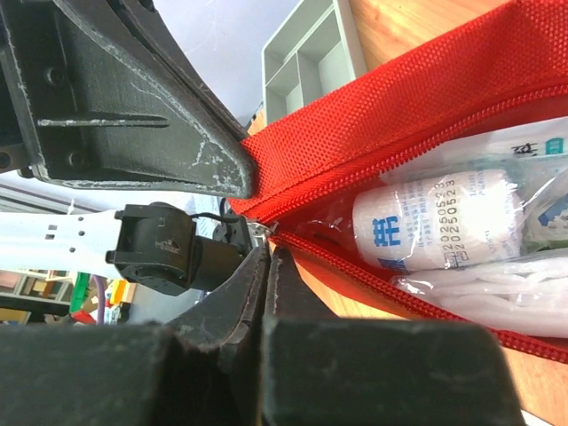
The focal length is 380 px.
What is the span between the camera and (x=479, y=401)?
3.0cm

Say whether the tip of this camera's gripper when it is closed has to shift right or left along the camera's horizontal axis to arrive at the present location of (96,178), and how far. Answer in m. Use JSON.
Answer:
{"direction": "left", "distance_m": 0.065}

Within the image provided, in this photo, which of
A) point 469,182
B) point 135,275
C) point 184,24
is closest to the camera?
point 469,182

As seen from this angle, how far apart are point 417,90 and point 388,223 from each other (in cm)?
4.4

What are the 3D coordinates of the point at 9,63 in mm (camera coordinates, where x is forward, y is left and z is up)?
(131, 96, 52)

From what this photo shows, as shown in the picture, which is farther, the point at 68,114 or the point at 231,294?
the point at 68,114

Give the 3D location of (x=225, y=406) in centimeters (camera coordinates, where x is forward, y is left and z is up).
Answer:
(6.3, 1.0, -3.2)

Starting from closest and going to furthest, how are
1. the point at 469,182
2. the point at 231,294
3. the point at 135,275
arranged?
1. the point at 231,294
2. the point at 469,182
3. the point at 135,275

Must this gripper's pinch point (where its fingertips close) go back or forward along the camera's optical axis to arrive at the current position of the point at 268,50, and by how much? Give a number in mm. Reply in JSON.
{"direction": "forward", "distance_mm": 390}

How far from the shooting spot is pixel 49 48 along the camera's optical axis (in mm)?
134

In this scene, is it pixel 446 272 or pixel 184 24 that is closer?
pixel 446 272

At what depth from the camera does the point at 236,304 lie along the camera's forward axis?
89 millimetres

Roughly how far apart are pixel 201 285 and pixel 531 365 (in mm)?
330

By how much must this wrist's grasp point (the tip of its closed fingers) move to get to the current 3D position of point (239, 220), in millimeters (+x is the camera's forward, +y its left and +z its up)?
(365, 54, 7)

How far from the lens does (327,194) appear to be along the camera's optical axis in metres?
0.121

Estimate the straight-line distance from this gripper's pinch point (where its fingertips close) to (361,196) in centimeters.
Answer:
4.3

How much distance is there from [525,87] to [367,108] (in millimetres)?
46

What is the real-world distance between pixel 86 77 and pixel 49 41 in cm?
1.7

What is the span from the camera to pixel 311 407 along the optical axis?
30 mm

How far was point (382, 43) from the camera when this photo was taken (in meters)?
0.388

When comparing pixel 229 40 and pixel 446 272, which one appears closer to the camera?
pixel 446 272

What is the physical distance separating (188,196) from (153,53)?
2.008 ft

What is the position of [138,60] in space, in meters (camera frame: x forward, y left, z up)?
(0.122, 0.047, 0.049)

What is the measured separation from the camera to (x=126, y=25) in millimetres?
132

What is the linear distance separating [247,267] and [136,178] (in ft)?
0.189

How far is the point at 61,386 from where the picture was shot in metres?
0.031

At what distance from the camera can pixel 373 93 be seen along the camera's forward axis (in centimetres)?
11.0
